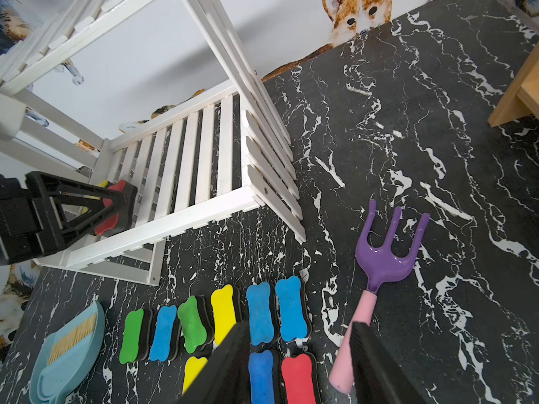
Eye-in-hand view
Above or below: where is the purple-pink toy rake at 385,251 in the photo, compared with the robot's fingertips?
In the photo, the purple-pink toy rake at 385,251 is above the robot's fingertips.
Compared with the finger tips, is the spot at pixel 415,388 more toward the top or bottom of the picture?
The spot at pixel 415,388 is nearer the bottom of the picture than the finger tips.
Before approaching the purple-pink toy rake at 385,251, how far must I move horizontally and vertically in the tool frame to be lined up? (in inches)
It's 4.3 in right and 3.7 in down.
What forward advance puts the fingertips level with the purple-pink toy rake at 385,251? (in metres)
Close to 0.175 m.
